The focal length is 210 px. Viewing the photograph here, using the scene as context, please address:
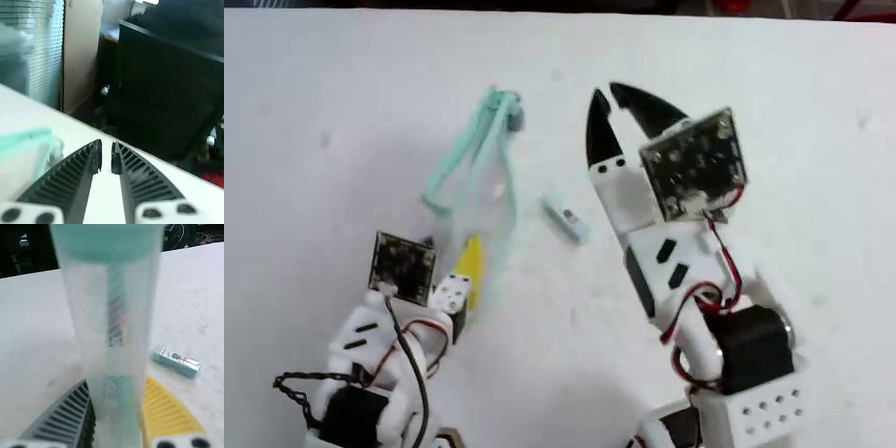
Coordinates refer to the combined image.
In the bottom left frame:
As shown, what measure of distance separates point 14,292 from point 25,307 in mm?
58

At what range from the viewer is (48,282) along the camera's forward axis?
1.417 ft

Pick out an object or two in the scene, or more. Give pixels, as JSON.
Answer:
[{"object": "smooth pouch", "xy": [110, 317]}]

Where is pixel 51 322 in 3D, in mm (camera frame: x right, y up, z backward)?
(-100, 22, -351)

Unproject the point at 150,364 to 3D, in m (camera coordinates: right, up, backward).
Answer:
(0.053, -0.038, -0.284)

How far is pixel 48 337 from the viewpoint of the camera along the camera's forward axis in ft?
1.076

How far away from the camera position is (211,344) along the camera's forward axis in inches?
11.86

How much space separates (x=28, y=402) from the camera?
25.7cm

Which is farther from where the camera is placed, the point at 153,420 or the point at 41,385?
the point at 41,385

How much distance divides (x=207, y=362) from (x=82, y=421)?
0.223m

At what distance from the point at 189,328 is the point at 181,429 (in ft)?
0.829

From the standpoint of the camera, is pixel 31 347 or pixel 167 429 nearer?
pixel 167 429

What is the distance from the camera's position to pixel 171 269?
442mm

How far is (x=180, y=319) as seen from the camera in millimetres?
340

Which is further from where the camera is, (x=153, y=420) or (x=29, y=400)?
(x=29, y=400)

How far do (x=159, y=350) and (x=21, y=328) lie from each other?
22.0 centimetres

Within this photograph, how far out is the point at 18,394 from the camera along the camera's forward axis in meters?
0.266

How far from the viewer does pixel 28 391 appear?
0.267 metres
